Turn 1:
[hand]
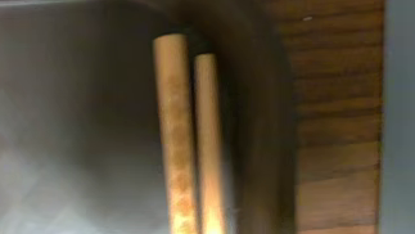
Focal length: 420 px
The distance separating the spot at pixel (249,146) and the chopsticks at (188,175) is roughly 2.2 cm.
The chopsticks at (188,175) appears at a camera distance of 11.8 cm.
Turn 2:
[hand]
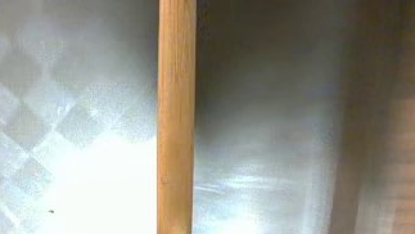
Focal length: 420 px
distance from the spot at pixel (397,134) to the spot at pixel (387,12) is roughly 3.7 cm
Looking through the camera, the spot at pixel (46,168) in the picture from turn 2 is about 13.8 cm away.
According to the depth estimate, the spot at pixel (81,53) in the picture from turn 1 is 12.1 cm from the camera.
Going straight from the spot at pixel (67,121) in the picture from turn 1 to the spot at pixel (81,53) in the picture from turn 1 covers 2.1 cm.
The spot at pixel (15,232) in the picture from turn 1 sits 12.2 cm from the camera.
